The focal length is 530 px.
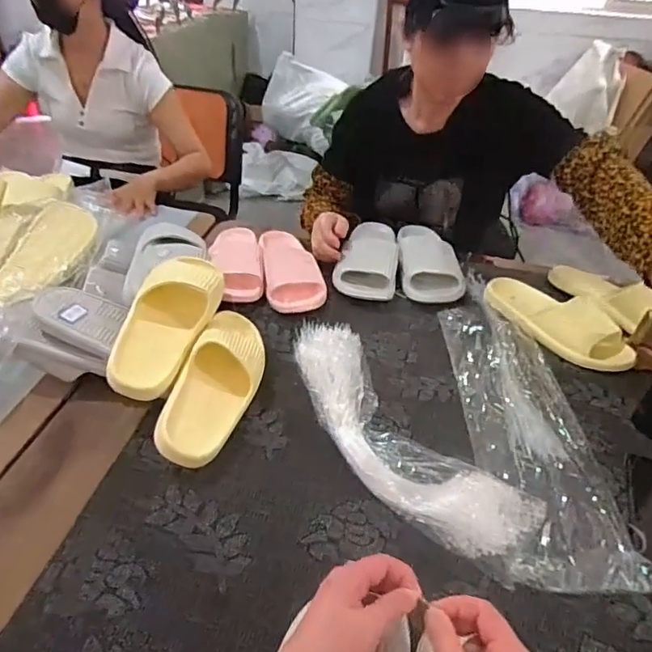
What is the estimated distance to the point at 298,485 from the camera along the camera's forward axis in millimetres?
620

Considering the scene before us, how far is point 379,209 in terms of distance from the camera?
1.185m

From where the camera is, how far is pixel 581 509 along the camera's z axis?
604mm

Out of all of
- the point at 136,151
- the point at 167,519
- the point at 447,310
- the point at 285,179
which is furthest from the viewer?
the point at 285,179

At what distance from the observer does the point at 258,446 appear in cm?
65.6

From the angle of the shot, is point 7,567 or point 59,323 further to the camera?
point 59,323

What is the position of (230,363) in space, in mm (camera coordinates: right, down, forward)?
(-122, 48, 680)

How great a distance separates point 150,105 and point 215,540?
115.4cm

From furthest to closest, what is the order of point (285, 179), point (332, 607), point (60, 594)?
1. point (285, 179)
2. point (60, 594)
3. point (332, 607)

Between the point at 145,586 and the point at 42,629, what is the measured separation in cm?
8.9

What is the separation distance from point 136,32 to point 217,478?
1.150m

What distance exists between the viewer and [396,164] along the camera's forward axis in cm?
115.3

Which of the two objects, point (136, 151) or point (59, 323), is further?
point (136, 151)

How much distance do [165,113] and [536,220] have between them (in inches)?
77.01

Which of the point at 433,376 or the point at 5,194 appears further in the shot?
the point at 5,194

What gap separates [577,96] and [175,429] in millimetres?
2592

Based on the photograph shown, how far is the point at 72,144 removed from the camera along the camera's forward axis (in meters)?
1.370

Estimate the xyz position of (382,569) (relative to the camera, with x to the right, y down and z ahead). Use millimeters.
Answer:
(47, 206, 446)

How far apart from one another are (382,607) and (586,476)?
0.356m

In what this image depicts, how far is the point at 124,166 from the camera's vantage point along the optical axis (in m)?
1.423

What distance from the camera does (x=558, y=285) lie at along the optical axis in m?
0.994

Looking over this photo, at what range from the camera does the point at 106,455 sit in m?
0.630

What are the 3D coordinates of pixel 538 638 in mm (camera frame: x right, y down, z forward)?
(201, 295, 500)
